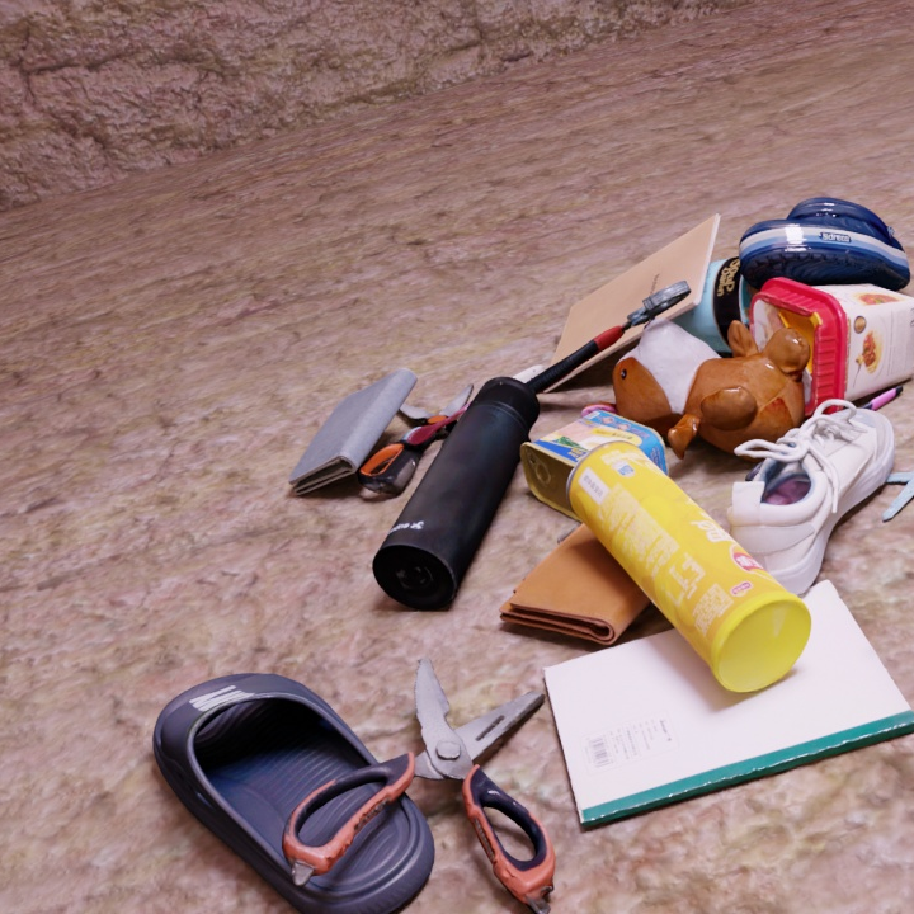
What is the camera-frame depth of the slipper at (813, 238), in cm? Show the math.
Edge pixels: (738, 254), (906, 257)
Physical size parallel to the image plane ≈ 16.2 cm
Size in the image = √((906 − 738)² + (257 − 254)²) = 168 px
Focal length ≈ 1160 px
Depth = focal length × physical size / size in the image = 1160 × 16.2 / 168 = 111.9 cm
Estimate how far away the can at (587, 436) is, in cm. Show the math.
Edge pixels: (531, 491), (654, 430)
Physical size parallel to the image plane ≈ 11.7 cm
Size in the image = √((654 − 531)² + (491 − 430)²) = 137 px
Depth = focal length × physical size / size in the image = 1160 × 11.7 / 137 = 99.1 cm
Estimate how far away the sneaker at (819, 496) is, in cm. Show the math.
Edge pixels: (878, 412), (765, 570)
Physical size parallel to the image plane ≈ 14.5 cm
Size in the image = √((878 − 765)² + (570 − 412)²) = 194 px
Depth = focal length × physical size / size in the image = 1160 × 14.5 / 194 = 86.7 cm
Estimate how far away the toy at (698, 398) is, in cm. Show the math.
Edge pixels: (612, 389), (803, 389)
Physical size parallel to the image plane ≈ 16.7 cm
Size in the image = 803 − 612 = 191 px
Depth = focal length × physical size / size in the image = 1160 × 16.7 / 191 = 101.4 cm
